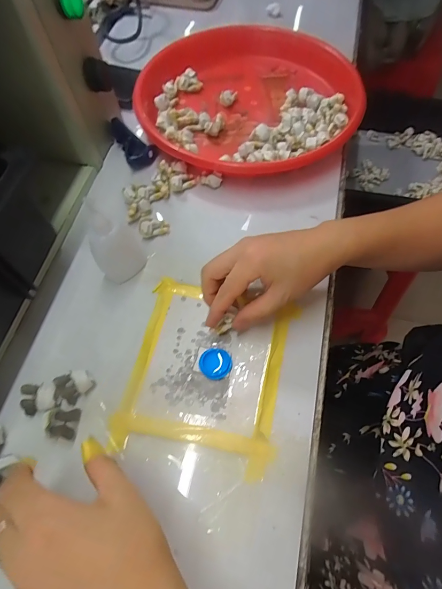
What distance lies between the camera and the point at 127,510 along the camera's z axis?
0.190 metres

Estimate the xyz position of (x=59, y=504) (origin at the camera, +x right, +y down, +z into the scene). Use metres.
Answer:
(-0.089, 0.117, 0.182)

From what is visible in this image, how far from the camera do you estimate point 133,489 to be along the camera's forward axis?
8.10 inches

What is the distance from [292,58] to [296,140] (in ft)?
0.668

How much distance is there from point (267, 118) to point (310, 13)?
410mm

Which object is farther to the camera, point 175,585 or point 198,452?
point 198,452

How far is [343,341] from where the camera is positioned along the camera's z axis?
107.3cm

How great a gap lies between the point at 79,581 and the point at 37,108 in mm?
408

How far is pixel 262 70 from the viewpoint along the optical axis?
0.542 m

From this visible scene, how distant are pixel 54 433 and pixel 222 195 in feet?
0.992

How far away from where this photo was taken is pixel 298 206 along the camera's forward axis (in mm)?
400

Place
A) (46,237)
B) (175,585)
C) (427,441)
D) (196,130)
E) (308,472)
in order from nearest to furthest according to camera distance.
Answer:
(175,585), (427,441), (308,472), (46,237), (196,130)

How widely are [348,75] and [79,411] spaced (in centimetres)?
53.0

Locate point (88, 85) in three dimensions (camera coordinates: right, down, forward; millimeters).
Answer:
(-147, -232, 409)

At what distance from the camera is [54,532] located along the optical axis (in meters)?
0.168

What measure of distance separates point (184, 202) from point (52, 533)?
1.128 feet

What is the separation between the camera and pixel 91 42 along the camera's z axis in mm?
399

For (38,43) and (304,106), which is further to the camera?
(304,106)

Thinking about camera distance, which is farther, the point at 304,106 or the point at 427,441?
the point at 304,106

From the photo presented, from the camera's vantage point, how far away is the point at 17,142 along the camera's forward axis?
15.09 inches

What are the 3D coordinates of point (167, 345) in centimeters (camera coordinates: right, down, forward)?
(-5.1, 5.0, 32.1)

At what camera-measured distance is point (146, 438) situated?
0.928 ft

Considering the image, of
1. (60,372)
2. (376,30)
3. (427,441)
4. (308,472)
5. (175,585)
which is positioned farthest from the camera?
(376,30)
